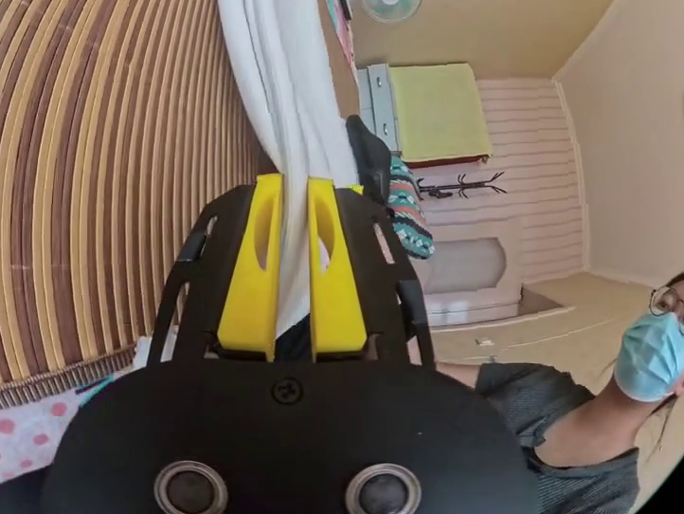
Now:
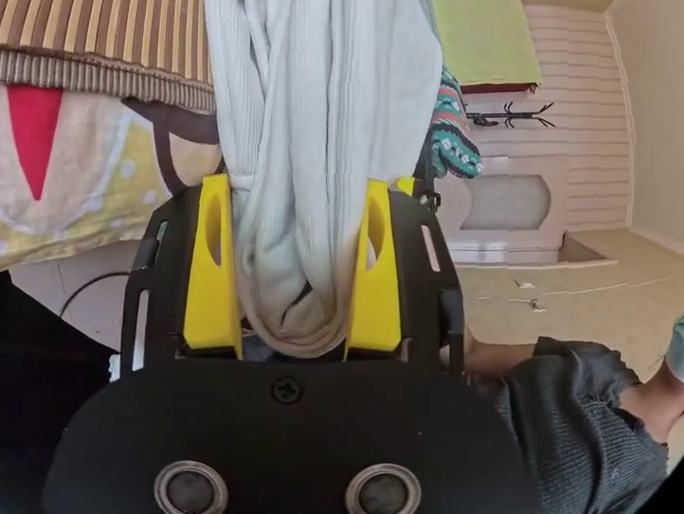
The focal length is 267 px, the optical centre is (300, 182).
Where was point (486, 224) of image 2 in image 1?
[445, 287]
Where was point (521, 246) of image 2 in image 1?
[480, 304]
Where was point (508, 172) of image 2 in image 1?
[464, 237]
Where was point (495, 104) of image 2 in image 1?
[449, 176]
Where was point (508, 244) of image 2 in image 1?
[468, 303]
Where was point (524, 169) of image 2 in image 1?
[479, 233]
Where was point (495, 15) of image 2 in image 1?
[450, 94]
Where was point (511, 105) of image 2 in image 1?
[464, 176]
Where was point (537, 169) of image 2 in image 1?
[492, 231]
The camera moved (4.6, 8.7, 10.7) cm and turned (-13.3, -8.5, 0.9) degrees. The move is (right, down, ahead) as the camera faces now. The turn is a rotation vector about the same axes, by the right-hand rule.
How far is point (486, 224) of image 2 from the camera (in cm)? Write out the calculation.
Same point in image 1: (445, 287)
Lens distortion: too large to triangulate
Depth ≈ 210.0 cm
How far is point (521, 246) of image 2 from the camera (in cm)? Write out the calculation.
Same point in image 1: (480, 304)
Lens distortion: too large to triangulate
Depth ≈ 191.2 cm
